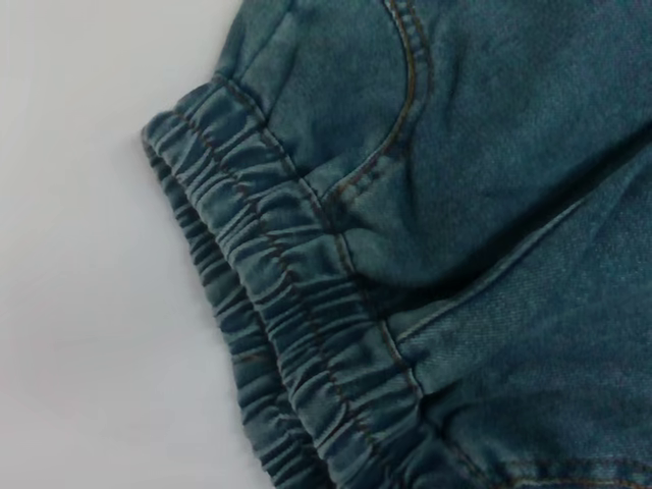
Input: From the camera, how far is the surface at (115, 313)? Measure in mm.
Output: 234
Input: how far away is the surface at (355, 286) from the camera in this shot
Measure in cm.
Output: 21.9
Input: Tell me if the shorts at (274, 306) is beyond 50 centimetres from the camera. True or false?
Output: False.
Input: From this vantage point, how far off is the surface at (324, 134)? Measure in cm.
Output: 23.3
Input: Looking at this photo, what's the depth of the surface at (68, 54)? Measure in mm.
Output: 251
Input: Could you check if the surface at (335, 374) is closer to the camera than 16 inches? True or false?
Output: True.
